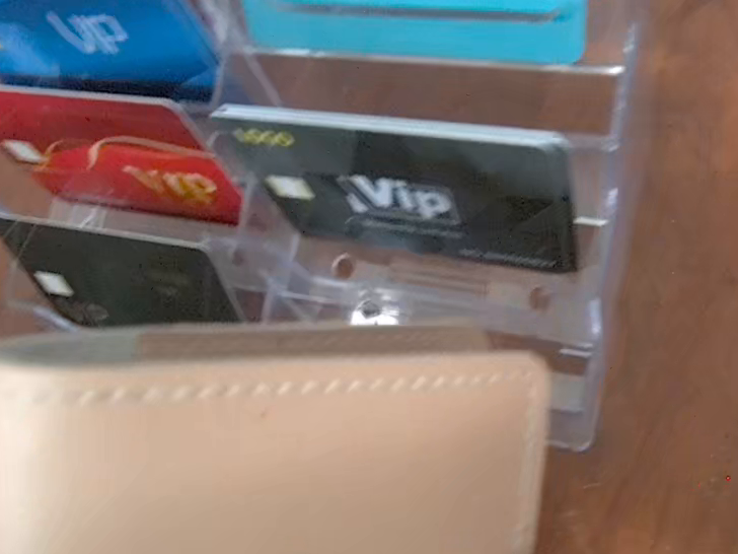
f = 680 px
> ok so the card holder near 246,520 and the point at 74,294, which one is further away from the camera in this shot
point at 74,294
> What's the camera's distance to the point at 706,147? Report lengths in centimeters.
20.9
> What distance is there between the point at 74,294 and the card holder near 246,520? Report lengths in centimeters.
19.0
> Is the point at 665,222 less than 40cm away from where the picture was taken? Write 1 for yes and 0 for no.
1
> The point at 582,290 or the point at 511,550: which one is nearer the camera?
point at 511,550
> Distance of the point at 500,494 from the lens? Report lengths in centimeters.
9.7
